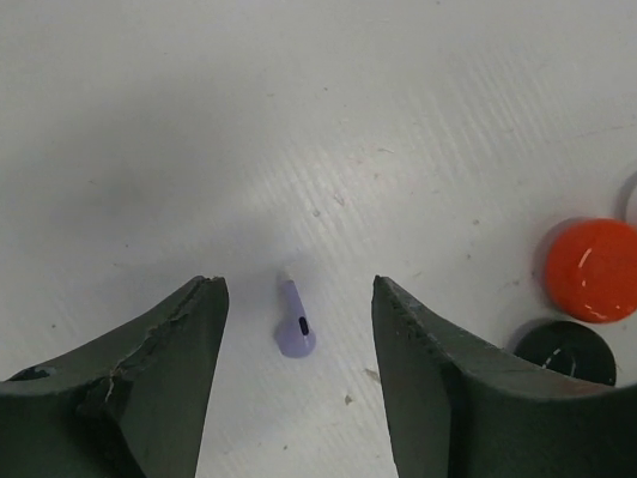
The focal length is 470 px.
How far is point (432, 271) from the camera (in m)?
0.215
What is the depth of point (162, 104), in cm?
19.2
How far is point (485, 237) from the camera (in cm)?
21.9
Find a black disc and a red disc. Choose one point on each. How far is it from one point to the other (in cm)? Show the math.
Black disc: pixel (565, 348), depth ≈ 20.8 cm
Red disc: pixel (600, 264), depth ≈ 20.7 cm
Gap in the image plane ≈ 4.0 cm
Depth gap = 20.8 - 20.7 = 0.1 cm
Straight-line distance = √(gap in the image plane² + depth gap²) = √(4.0² + 0.1²) = 4.0 cm
